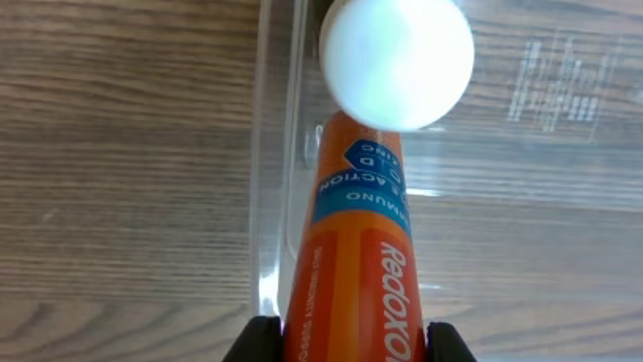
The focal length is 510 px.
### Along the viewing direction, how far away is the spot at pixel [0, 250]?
9.4 inches.

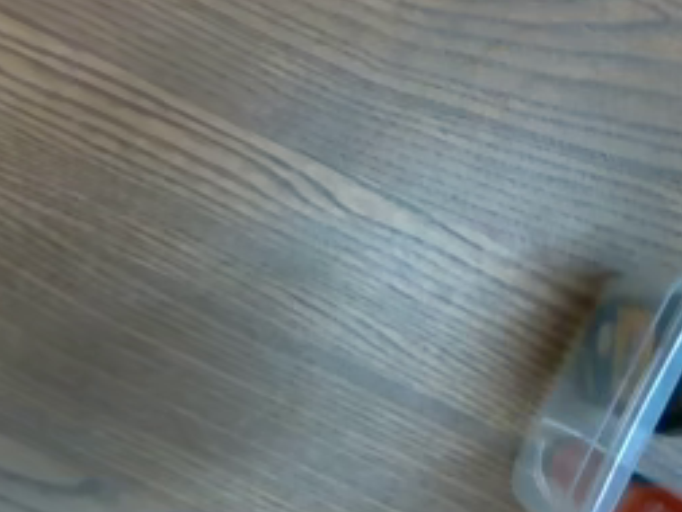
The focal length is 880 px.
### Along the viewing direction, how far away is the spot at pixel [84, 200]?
14.1 inches.

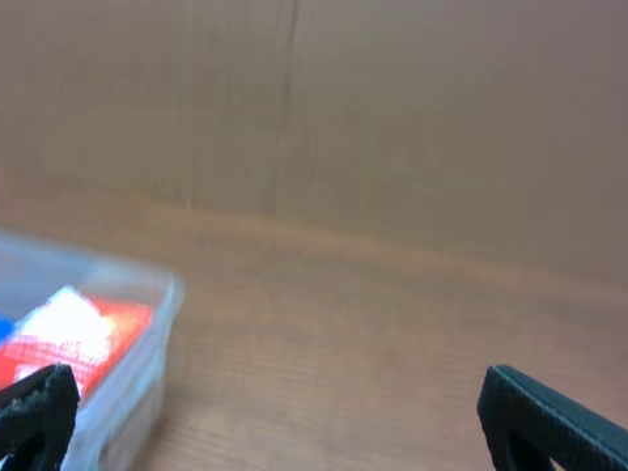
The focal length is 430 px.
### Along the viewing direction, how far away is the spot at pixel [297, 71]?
21.4 inches.

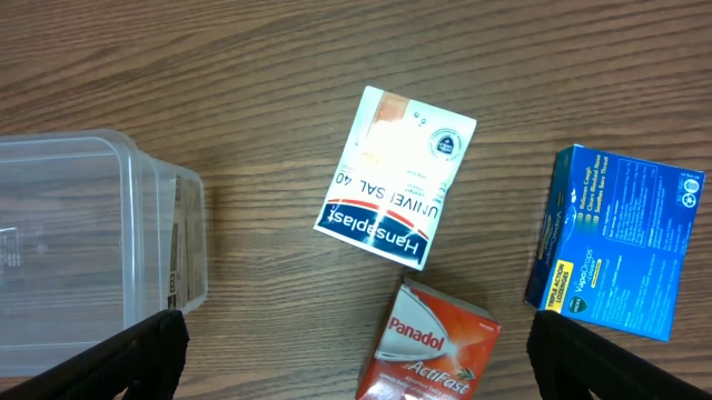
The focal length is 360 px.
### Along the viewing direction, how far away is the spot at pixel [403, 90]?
11.1 inches.

